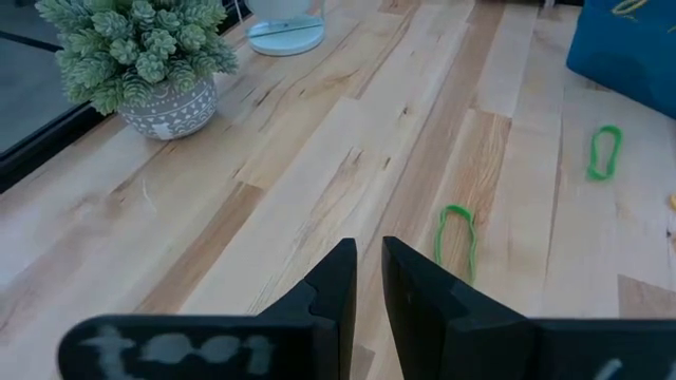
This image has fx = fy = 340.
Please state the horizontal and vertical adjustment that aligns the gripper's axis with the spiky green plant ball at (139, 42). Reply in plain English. Move 16.9 cm to the left and 7.6 cm up.
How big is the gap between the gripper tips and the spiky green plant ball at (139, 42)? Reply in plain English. Distance is 26.8 cm.
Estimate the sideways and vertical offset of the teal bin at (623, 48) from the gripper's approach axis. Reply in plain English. The in-plane displacement from the gripper axis to the teal bin at (623, 48) amounts to 26.6 cm to the right and 7.6 cm up.
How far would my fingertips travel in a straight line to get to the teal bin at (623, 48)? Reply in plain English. That's about 38.3 cm.
